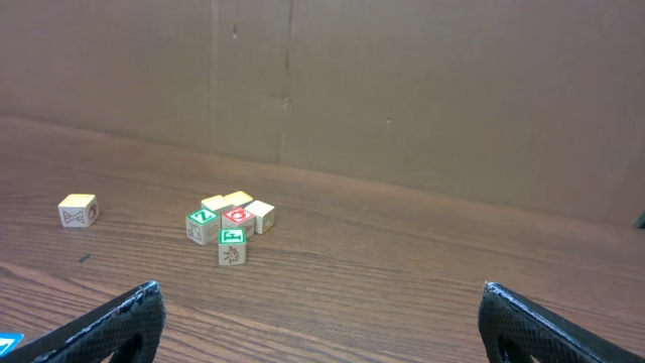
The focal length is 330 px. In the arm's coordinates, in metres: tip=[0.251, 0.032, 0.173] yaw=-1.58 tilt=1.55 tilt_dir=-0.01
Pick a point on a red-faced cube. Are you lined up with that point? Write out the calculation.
Red-faced cube: at (238, 218)
Where the gripper would land if it went straight down: below the image
Error right in the image ≈ -0.085 m
Error up in the image ≈ 0.276 m
Image right, in the arm's axes = (cos(yaw), sin(yaw)) = (cos(-1.58), sin(-1.58)) = (-0.009, -1.000)
Image up, in the arm's axes = (-sin(yaw), cos(yaw)) = (1.000, -0.009)
Move = error right × image right + error up × image up = -0.085 × (-0.009, -1.000) + 0.276 × (1.000, -0.009) = (0.277, 0.083) m
Goal = tip + move = (0.251, 0.032) + (0.277, 0.083) = (0.528, 0.115) m
Distance to move = √(0.277² + 0.083²) = 0.289 m
Lined up (within 0.02 m)? 0.289 ≥ 0.02, so no
